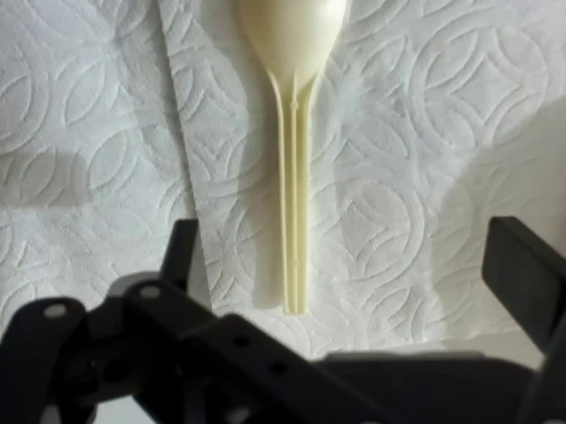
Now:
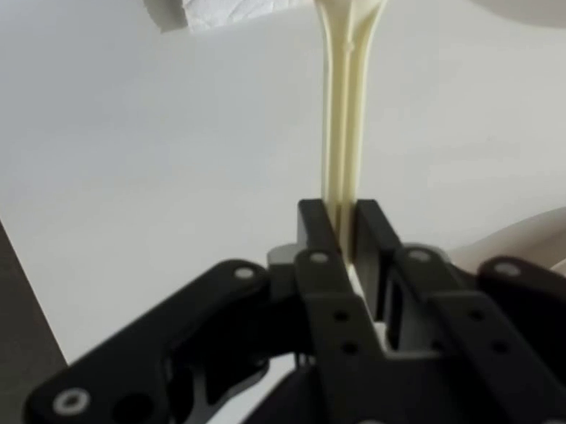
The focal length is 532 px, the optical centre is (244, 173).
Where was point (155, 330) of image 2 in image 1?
on the gripper
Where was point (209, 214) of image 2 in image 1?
out of view
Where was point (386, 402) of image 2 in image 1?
on the gripper
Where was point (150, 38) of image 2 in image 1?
hidden
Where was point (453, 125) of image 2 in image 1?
out of view
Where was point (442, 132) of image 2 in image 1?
out of view
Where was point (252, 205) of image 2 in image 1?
out of view
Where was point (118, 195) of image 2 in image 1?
out of view
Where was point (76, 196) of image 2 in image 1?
out of view
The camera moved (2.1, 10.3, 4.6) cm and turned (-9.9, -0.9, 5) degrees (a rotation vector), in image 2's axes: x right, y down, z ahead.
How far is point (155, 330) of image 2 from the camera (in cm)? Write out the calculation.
Same point in image 1: it moves with the camera, so can't triangulate
Depth: about 10.1 cm
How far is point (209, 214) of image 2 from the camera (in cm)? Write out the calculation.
Same point in image 1: out of view, so can't triangulate
Depth: about 25.3 cm
